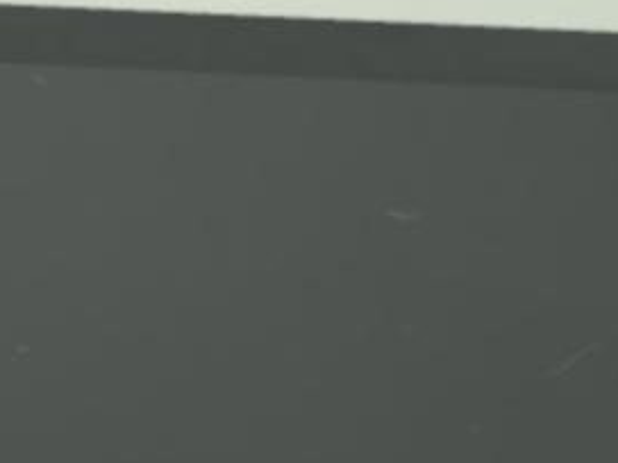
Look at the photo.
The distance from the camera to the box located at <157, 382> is 9.3 cm.
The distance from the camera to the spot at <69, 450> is 9.5 cm.
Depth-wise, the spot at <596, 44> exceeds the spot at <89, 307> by 2.2 cm.
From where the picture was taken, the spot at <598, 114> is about 8.8 cm away.
